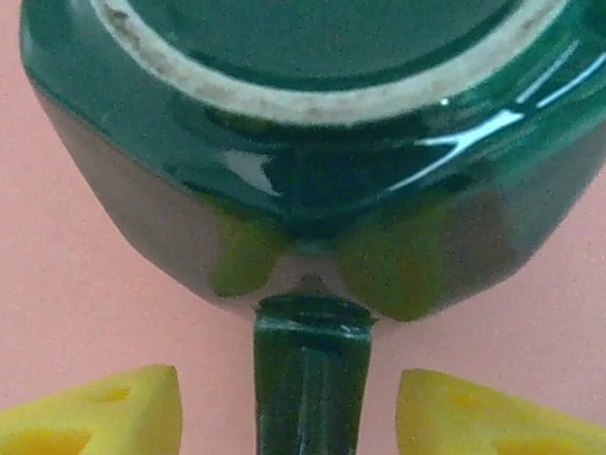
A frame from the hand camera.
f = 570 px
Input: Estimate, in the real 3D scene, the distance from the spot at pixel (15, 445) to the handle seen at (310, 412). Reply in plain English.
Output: The handle seen at (310, 412) lies at a distance from the spot at pixel (15, 445) of about 3.7 cm.
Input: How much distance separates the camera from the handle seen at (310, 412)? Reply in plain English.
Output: The handle seen at (310, 412) has a depth from the camera of 7.6 cm.
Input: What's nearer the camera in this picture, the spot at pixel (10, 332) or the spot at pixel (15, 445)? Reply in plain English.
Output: For the spot at pixel (10, 332) versus the spot at pixel (15, 445), closer to the camera is the spot at pixel (15, 445).
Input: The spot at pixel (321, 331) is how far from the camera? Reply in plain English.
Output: The distance from the camera to the spot at pixel (321, 331) is 6.9 cm.
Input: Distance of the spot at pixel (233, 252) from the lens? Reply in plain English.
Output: The distance between the lens and the spot at pixel (233, 252) is 5.7 cm.
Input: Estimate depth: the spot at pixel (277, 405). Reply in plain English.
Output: The image puts the spot at pixel (277, 405) at a depth of 7.6 cm.
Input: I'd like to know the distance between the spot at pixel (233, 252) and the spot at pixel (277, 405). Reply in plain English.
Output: In the real scene, the spot at pixel (233, 252) and the spot at pixel (277, 405) are separated by 2.9 cm, point to point.
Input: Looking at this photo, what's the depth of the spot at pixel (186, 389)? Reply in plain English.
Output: The depth of the spot at pixel (186, 389) is 15.1 cm.
